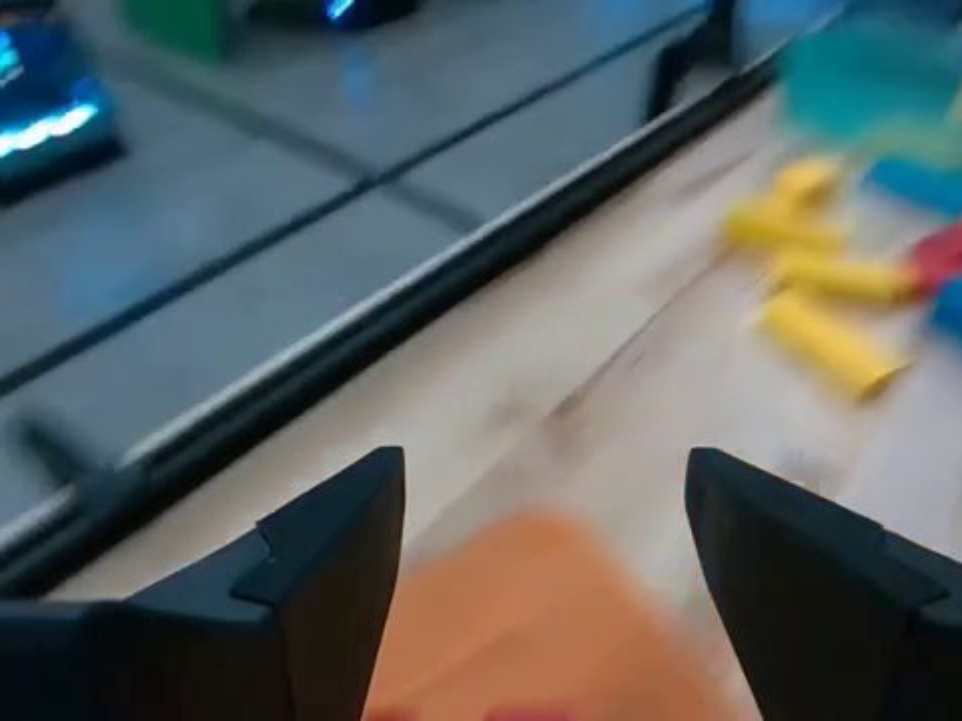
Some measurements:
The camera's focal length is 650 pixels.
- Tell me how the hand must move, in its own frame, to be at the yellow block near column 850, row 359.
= right by 18.2 centimeters, down by 5.8 centimeters, forward by 22.8 centimeters
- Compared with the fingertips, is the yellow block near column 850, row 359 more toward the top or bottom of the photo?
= top
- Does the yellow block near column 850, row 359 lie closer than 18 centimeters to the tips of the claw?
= no
